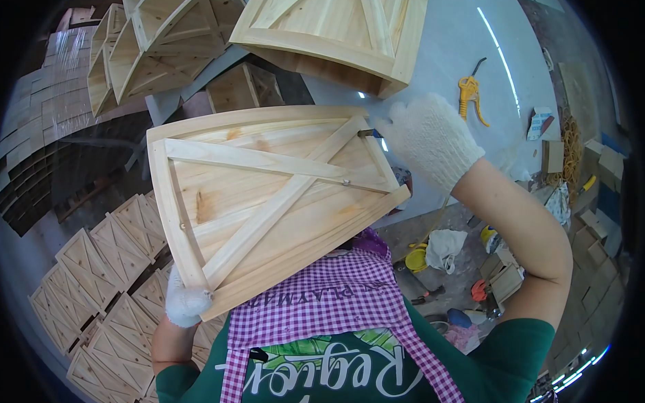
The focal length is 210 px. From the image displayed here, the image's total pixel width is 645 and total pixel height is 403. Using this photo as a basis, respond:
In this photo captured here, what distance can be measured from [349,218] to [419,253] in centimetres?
41.3

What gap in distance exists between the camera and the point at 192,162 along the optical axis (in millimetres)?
215

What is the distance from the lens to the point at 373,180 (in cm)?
34.2

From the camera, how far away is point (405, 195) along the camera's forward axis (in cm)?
36.2

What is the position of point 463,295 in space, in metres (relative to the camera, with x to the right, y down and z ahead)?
(0.564, 0.369, 0.639)

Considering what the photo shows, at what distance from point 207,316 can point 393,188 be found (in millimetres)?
334

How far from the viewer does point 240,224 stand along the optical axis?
224mm

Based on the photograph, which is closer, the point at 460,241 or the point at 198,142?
the point at 198,142

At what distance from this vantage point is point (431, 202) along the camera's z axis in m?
0.51

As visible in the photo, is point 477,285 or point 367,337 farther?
point 477,285

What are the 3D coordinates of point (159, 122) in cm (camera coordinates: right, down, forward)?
(-86.1, -43.1, 81.5)

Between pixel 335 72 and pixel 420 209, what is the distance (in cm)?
39.9

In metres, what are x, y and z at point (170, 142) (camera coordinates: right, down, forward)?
(-0.184, -0.074, 0.200)

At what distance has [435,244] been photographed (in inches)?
21.83

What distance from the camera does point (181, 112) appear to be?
1.23 m

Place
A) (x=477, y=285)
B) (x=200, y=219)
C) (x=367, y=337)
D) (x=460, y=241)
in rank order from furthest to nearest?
(x=477, y=285), (x=460, y=241), (x=200, y=219), (x=367, y=337)

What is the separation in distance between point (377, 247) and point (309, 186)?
27.7 centimetres

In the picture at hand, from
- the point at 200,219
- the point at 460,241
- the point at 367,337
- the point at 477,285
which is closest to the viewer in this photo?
the point at 367,337

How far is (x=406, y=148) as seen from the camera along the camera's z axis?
0.708ft

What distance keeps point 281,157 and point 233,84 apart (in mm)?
881

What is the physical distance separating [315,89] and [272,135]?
0.760ft

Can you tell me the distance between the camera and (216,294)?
0.18 m
